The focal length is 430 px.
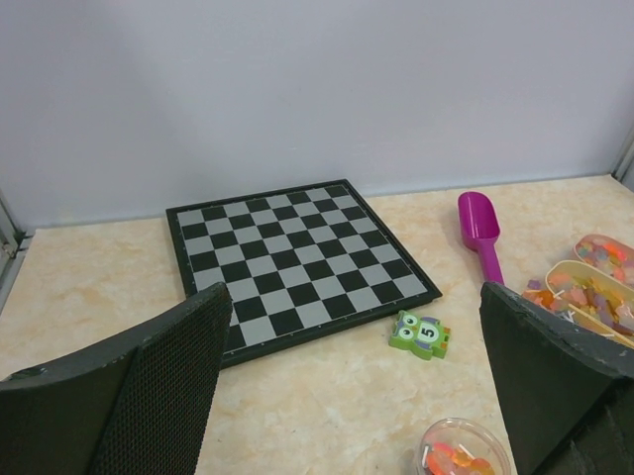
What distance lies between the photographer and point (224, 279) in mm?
584

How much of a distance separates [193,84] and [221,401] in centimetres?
43.5

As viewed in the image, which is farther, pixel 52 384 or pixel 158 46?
pixel 158 46

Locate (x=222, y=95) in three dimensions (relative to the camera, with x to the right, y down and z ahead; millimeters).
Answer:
(-139, -212, 651)

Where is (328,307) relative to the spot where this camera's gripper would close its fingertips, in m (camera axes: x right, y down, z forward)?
(0.002, 0.070, 0.402)

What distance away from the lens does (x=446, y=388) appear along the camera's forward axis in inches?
19.05

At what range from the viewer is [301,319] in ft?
1.757

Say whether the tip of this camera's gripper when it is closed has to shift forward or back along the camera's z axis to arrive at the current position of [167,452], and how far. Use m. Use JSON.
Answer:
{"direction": "back", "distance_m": 0.047}

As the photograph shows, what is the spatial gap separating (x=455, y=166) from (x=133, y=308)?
2.006ft

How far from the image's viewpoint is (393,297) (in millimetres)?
567

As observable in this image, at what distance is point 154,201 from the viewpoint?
0.736 meters

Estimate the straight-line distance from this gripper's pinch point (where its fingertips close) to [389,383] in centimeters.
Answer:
38.0

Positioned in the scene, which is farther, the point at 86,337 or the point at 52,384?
the point at 86,337

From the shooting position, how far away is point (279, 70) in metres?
0.645

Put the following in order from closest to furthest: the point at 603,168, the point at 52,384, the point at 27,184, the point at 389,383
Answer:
the point at 52,384, the point at 389,383, the point at 27,184, the point at 603,168

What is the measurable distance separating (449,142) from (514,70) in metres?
0.165

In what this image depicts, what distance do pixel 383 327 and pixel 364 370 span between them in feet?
0.238

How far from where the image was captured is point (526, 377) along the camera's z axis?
10.5 cm

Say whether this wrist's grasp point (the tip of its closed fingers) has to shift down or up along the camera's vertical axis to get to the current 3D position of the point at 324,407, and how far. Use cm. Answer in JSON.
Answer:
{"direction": "down", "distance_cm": 16.6}

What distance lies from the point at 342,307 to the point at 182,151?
0.359 meters

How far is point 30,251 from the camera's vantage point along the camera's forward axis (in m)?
0.649

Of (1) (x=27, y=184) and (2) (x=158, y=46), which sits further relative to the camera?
(1) (x=27, y=184)

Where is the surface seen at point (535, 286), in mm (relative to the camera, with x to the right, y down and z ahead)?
(328, 74, 614)

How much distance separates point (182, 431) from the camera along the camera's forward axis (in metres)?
0.109

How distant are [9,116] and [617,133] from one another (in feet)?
3.569

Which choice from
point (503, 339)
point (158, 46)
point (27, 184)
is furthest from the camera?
point (27, 184)

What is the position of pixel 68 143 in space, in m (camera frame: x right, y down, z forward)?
(-0.358, -0.136, 0.651)
